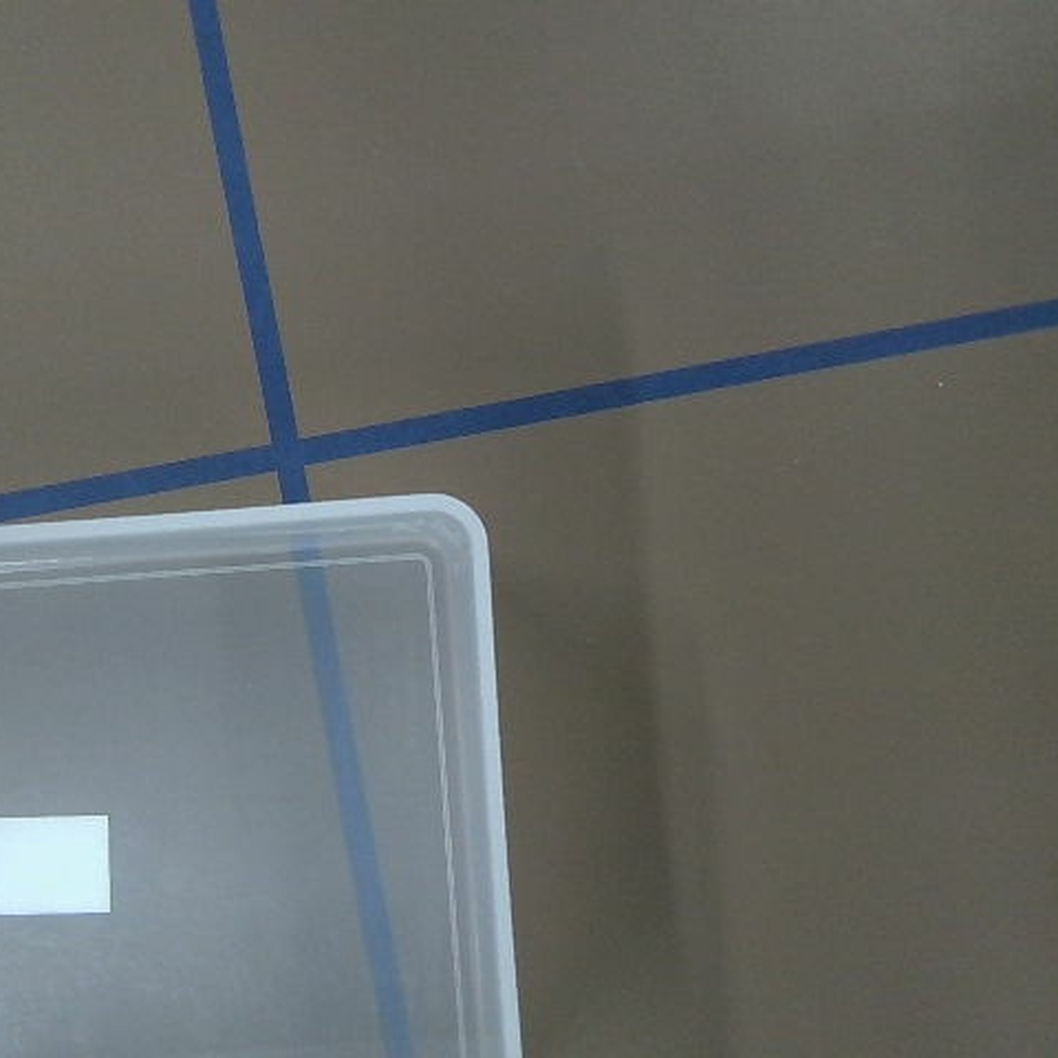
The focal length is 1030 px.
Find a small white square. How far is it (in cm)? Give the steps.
Position in the image: (45, 860)
Edge pixels: (46, 816), (46, 913)
Apparent size = 913 - 816 = 97 px
Actual size ≈ 3.5 cm
Depth = focal length * actual size / apparent size = 1030 * 3.5 / 97 = 37.2 cm
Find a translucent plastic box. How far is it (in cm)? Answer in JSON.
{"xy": [128, 787], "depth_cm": 37.1}
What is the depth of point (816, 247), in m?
0.380
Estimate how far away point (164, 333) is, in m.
0.376
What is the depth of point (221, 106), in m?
0.378
